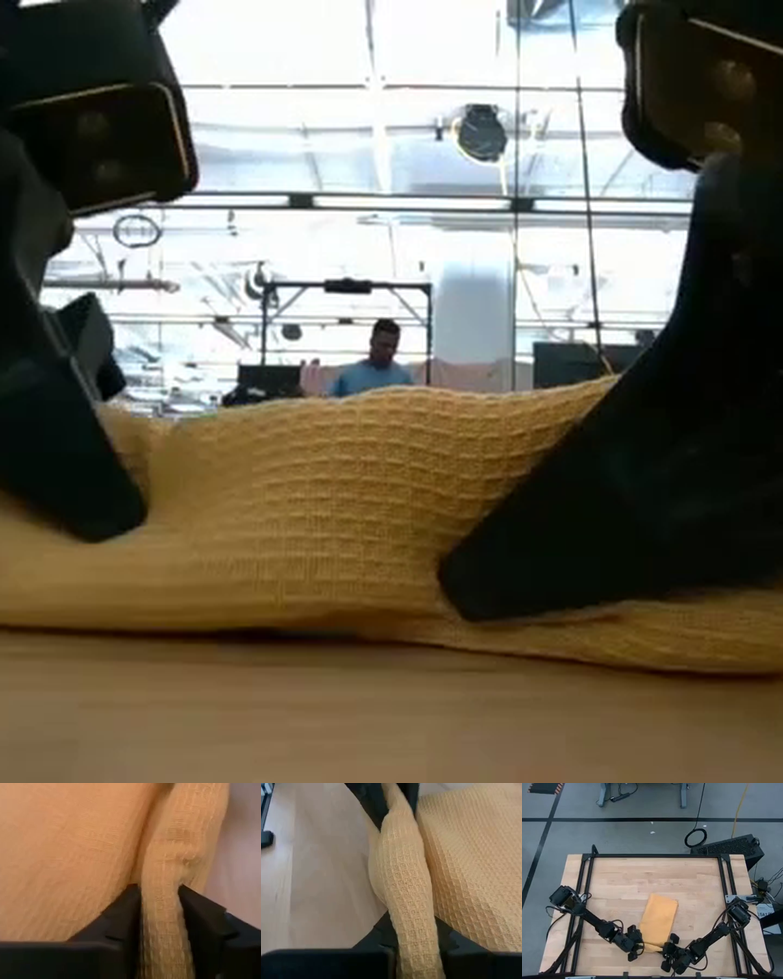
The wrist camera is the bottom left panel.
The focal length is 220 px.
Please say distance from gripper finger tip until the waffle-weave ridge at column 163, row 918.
The gap is 20 mm.
